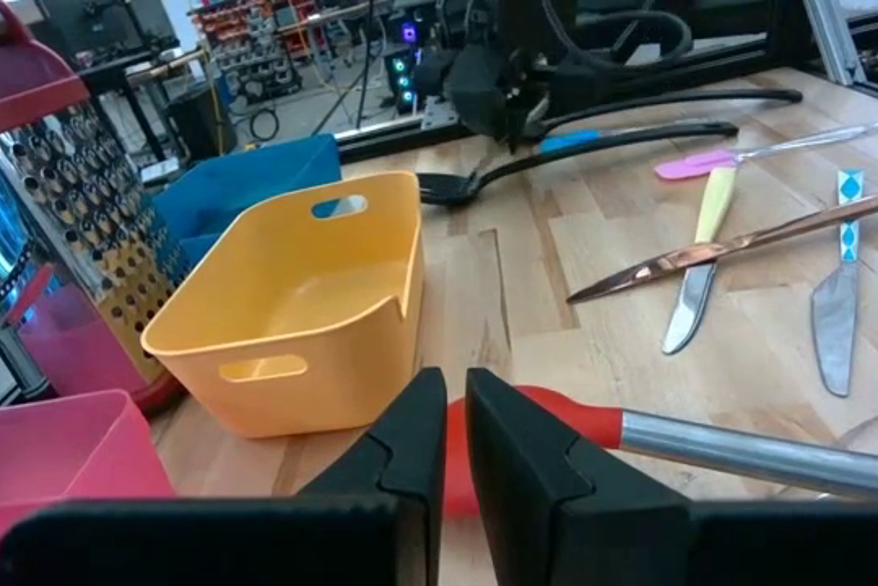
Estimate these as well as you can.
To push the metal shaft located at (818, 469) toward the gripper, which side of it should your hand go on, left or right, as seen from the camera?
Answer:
right
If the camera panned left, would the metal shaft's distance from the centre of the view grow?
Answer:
yes
